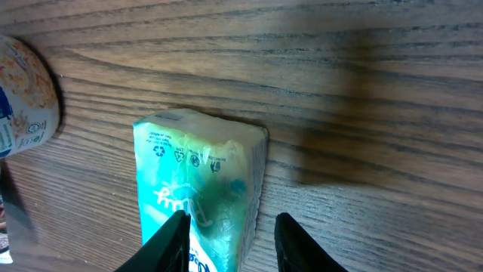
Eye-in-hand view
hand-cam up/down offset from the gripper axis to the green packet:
Up: 0.030 m
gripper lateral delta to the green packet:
Left: 0.014 m
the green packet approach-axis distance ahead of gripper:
0.005 m
